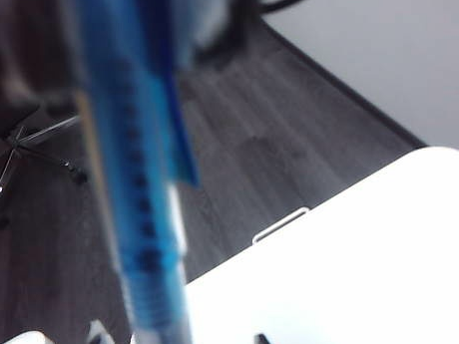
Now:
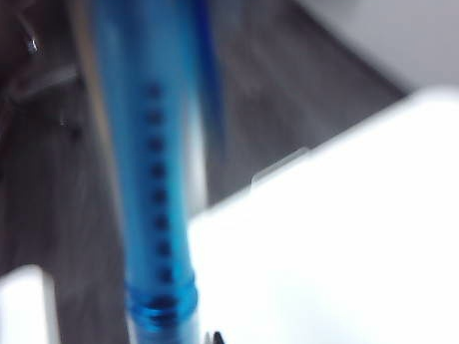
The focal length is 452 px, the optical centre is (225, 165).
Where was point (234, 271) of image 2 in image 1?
[238, 328]
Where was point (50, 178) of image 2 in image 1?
[55, 224]
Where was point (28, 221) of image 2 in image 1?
[31, 268]
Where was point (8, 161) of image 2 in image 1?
[14, 206]
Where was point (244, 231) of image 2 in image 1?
[247, 287]
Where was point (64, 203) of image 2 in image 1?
[68, 250]
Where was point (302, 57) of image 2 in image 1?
[304, 104]
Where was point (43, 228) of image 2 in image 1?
[46, 275]
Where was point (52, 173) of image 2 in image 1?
[57, 219]
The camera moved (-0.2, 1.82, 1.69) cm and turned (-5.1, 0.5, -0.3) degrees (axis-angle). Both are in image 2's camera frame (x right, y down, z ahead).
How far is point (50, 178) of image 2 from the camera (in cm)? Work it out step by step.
Same point in image 1: (55, 224)
Lens distortion: small
With the camera's turn undone = (55, 224) rotated by (5.1, -0.5, 0.3) degrees = (52, 183)
Disparity in y = 183 - 178 = 5 px, too small to triangulate
Depth ≈ 180.7 cm
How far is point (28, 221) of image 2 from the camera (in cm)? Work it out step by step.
Same point in image 1: (31, 268)
Lens distortion: small
With the camera's turn undone = (31, 268) rotated by (5.1, -0.5, 0.3) degrees = (29, 226)
Disparity in y = 226 - 221 = 5 px, too small to triangulate
Depth ≈ 168.4 cm
